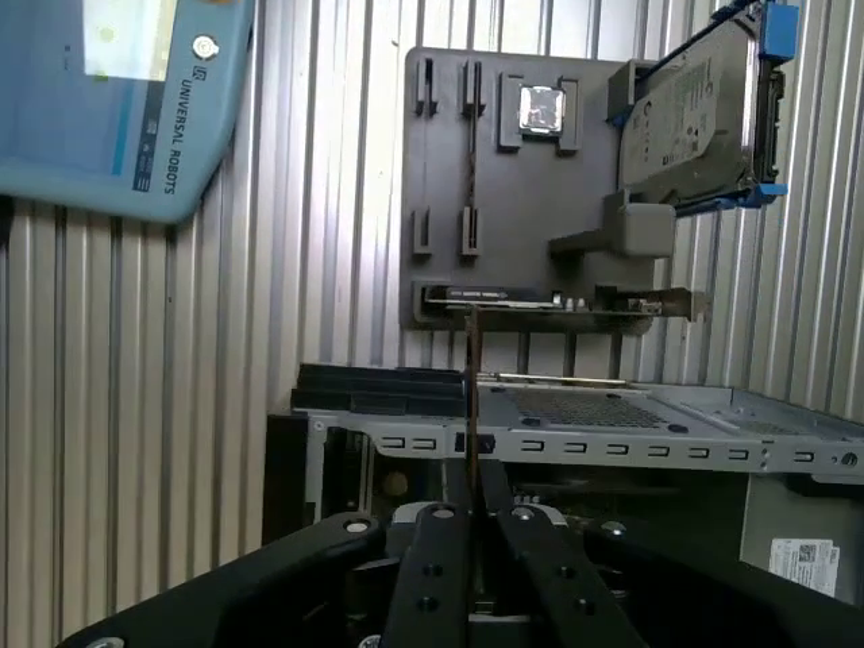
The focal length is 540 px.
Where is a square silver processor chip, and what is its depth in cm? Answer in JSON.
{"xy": [542, 104], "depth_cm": 40.3}
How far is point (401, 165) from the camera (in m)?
0.413
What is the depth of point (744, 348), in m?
0.456
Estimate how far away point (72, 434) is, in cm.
40.7
